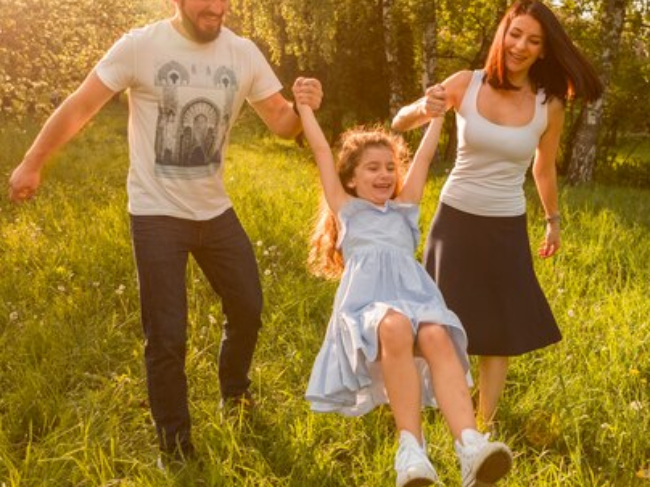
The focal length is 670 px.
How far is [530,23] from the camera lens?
3.30 meters

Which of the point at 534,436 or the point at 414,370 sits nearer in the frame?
the point at 414,370

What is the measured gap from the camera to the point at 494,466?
7.74 ft

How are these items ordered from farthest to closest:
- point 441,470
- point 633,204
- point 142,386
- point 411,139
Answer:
point 411,139 → point 633,204 → point 142,386 → point 441,470

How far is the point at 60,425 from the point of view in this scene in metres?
3.67

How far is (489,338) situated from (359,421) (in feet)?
2.78

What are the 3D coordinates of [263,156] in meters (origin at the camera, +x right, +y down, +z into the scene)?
(-1.44, -2.05, 15.99)

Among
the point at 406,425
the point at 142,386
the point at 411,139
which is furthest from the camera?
the point at 411,139

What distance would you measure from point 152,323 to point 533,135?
2140 millimetres

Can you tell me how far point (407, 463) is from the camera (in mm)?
2447

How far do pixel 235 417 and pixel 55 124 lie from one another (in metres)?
1.71

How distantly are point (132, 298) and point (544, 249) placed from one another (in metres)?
3.29

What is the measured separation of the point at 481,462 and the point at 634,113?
15655 mm

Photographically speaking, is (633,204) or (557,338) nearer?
(557,338)

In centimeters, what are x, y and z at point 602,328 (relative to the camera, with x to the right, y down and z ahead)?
(192, 59, 451)

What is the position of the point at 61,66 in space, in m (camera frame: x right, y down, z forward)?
(-4.32, -2.92, 11.43)

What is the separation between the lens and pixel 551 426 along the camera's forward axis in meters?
3.51

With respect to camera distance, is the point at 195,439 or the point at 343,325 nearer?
the point at 343,325

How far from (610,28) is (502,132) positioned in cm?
922

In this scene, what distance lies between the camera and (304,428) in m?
3.49

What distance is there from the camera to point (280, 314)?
16.5 ft

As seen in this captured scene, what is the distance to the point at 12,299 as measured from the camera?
5.63 meters

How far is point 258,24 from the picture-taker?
12.8 m
